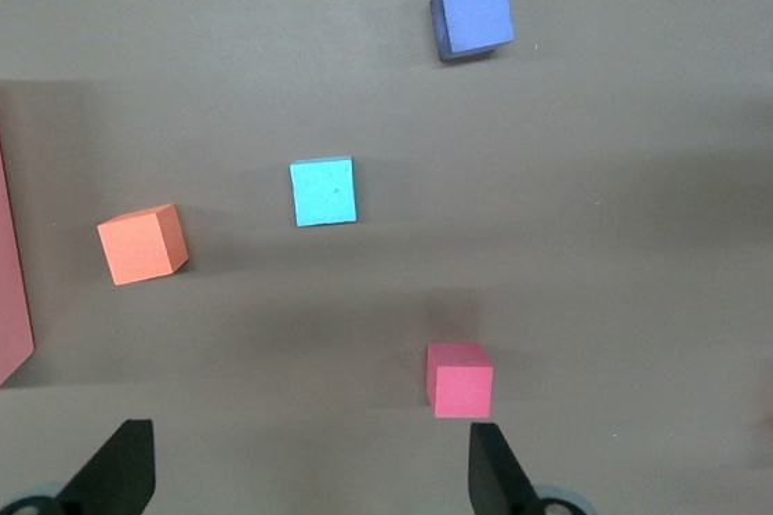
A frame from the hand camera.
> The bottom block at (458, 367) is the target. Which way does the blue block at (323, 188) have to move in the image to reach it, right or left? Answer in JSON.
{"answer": "right"}
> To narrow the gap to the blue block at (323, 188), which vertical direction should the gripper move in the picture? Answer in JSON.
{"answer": "up"}
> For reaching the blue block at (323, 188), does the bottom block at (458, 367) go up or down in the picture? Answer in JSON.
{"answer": "up"}
